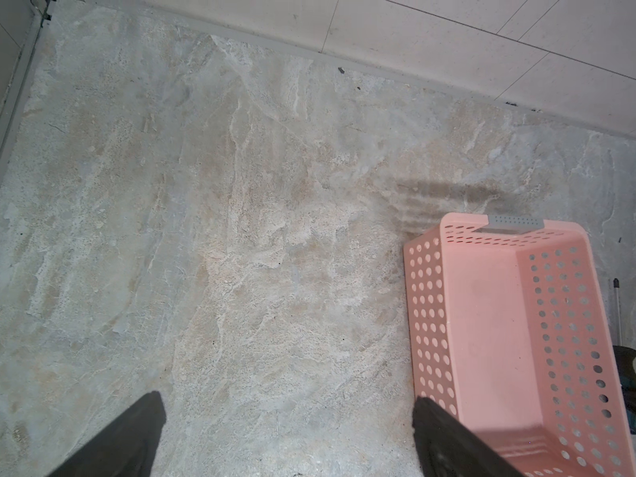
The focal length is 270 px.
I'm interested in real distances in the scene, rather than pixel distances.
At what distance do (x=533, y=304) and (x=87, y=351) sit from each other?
0.559 meters

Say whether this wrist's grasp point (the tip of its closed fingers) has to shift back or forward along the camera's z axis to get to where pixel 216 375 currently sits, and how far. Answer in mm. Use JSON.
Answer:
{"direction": "forward", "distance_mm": 183}

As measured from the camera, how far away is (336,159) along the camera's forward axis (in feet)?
1.248

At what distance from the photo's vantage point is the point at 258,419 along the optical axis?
279 mm

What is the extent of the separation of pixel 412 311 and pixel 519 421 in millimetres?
207

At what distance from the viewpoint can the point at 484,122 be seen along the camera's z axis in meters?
0.486

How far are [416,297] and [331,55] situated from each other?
35.2cm

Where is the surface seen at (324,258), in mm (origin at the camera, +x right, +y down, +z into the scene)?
(7, 24, 343)

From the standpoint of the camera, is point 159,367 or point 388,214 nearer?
point 159,367

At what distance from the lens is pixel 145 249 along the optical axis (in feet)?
0.917

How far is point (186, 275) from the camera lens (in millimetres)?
287

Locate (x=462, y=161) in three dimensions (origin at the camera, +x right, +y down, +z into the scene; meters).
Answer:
(0.225, -0.112, 0.451)

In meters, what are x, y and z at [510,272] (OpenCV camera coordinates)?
(0.283, 0.048, 0.427)

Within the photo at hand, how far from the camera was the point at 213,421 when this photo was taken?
0.871 ft

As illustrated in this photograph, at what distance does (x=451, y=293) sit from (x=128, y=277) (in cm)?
40.5

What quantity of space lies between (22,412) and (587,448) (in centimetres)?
60.9

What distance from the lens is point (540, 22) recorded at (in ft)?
1.301

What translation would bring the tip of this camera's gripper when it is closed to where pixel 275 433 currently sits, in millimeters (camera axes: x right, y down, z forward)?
(-36, 145, 190)

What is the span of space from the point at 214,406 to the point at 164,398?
0.169ft

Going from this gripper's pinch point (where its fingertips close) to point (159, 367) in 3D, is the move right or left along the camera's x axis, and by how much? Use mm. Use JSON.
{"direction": "left", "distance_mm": 155}

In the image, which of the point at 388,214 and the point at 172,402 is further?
the point at 388,214

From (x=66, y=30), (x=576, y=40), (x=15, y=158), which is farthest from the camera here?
(x=576, y=40)

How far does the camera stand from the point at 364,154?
1.304ft

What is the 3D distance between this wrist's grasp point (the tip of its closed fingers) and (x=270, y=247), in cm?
24.1

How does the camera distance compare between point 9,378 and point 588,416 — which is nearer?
point 9,378

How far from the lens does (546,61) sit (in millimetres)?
449

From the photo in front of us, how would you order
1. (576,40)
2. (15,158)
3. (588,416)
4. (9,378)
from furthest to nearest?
(576,40), (588,416), (15,158), (9,378)
